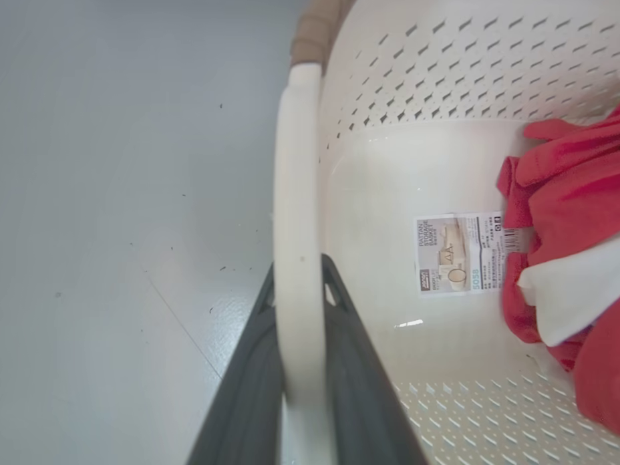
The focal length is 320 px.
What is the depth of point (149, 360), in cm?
22.1
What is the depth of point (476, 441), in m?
0.17
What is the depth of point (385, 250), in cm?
22.9
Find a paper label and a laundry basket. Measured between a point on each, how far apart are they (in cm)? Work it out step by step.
Paper label: pixel (466, 243), depth: about 23.1 cm
Laundry basket: pixel (457, 61), depth: about 15.9 cm
Offset in the image plane: about 10.5 cm
Depth offset = 23.1 - 15.9 = 7.2 cm
Straight-line distance = sqrt(offset in the image plane^2 + depth offset^2) = sqrt(10.5^2 + 7.2^2) = 12.7 cm
